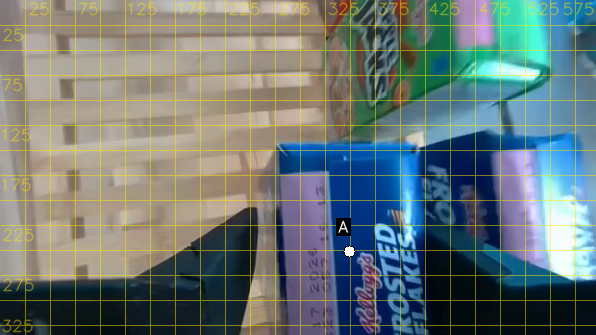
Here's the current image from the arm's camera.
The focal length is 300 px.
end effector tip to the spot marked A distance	32 millimeters
